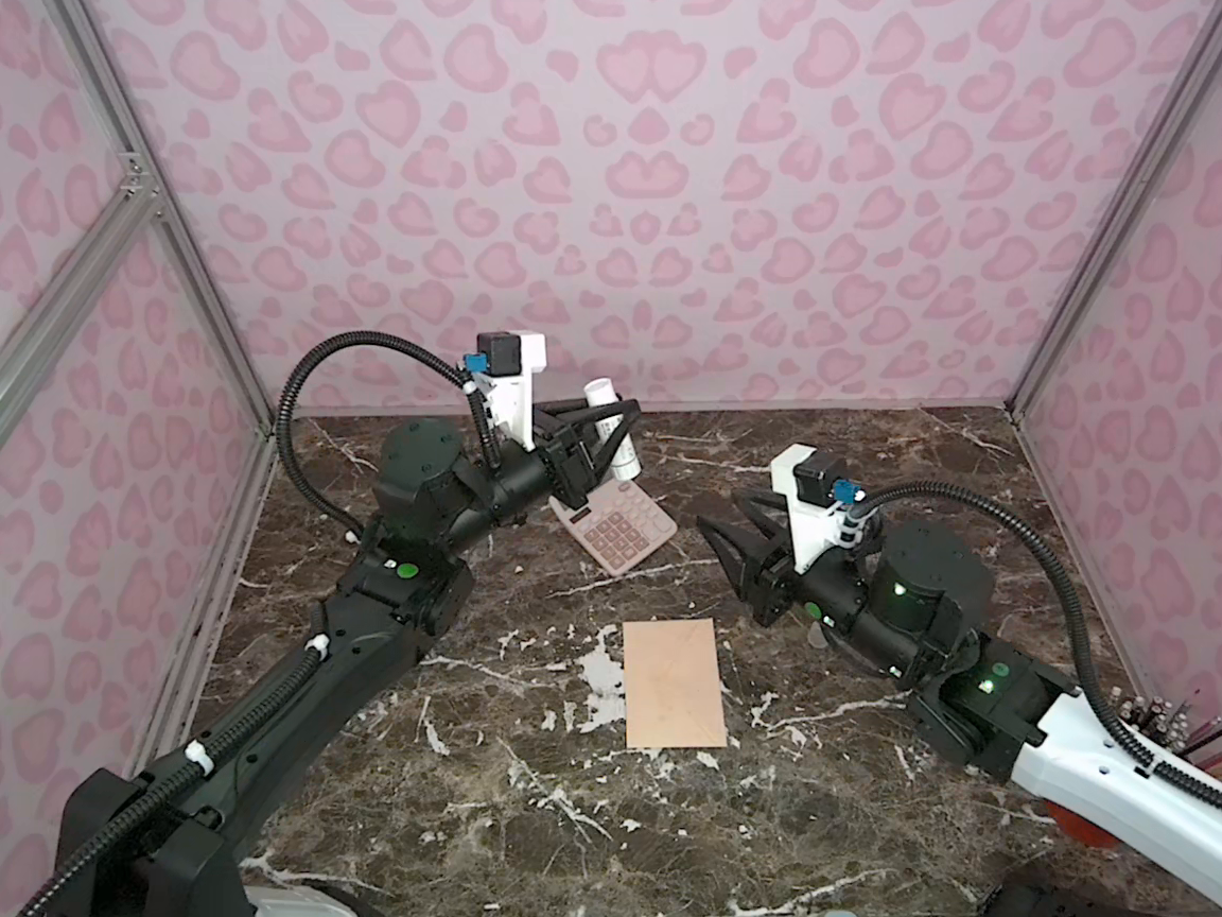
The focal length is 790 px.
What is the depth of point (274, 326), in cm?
115.2
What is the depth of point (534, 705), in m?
0.925
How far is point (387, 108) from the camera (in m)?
0.919
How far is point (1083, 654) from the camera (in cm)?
47.1
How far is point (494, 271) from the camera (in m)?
1.083
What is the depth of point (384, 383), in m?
1.223
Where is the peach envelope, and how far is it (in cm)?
(675, 697), 92.9 cm
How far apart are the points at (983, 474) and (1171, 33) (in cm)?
56.3
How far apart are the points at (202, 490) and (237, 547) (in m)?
0.096
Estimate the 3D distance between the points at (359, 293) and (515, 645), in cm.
53.5
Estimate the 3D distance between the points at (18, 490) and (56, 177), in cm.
32.4
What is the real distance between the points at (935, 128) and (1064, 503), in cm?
57.8
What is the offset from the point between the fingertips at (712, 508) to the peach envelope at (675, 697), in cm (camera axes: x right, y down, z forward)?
-1.0, 23.1, 24.0
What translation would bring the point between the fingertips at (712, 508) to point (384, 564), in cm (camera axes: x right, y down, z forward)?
-25.8, 3.7, -9.7
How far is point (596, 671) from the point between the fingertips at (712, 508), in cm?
35.4
